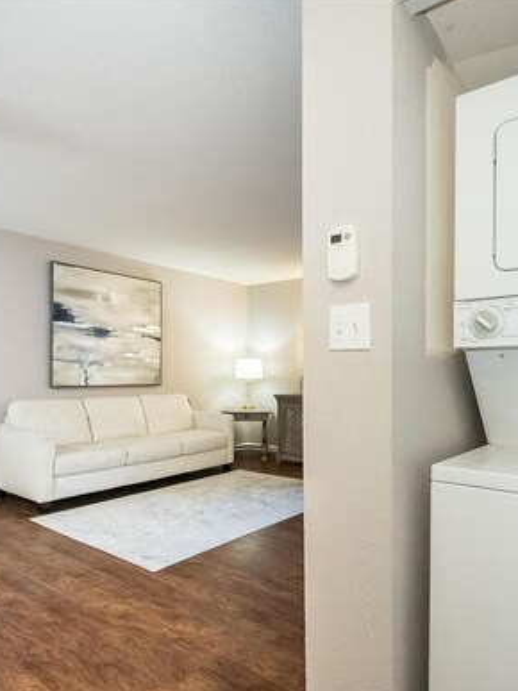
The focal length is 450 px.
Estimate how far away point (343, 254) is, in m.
1.11
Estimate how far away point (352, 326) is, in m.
1.12
